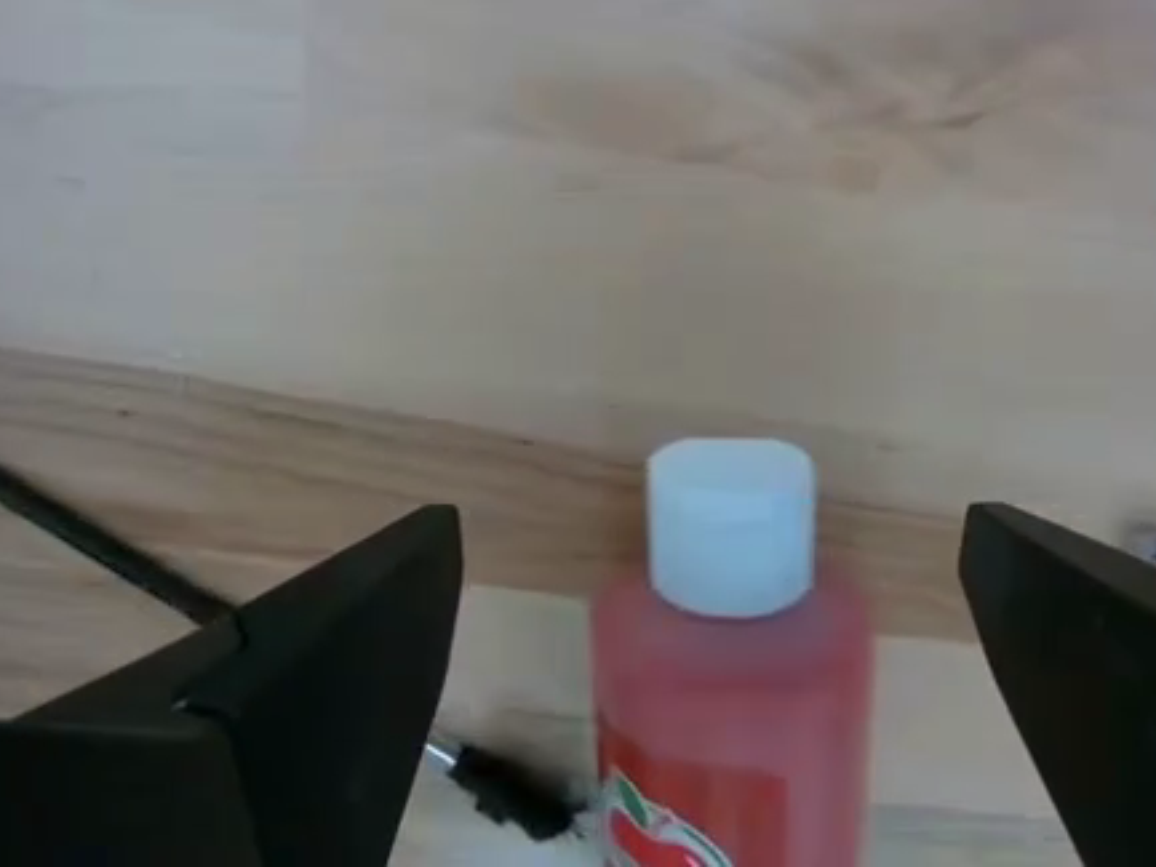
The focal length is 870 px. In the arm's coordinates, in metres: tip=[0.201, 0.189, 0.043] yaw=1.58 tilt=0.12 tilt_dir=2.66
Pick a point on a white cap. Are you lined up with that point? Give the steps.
White cap: pixel (727, 521)
Where the gripper would land: (701, 475)
Error right in the picture ≈ 0.004 m
Error up in the picture ≈ -0.006 m
Picture right, in the arm's axes = (cos(yaw), sin(yaw)) = (cos(1.58), sin(1.58)) = (-0.009, 1.000)
Picture up, in the arm's axes = (-sin(yaw), cos(yaw)) = (-1.000, -0.009)
Move = error right × picture right + error up × picture up = 0.004 × (-0.009, 1.000) + (-0.006) × (-1.000, -0.009) = (0.006, 0.004) m
New position = tip + move = (0.201, 0.189) + (0.006, 0.004) = (0.207, 0.193) m
Length of the move = √(0.006² + 0.004²) = 0.007 m
Lined up (within 0.02 m)? 0.007 < 0.02, so yes
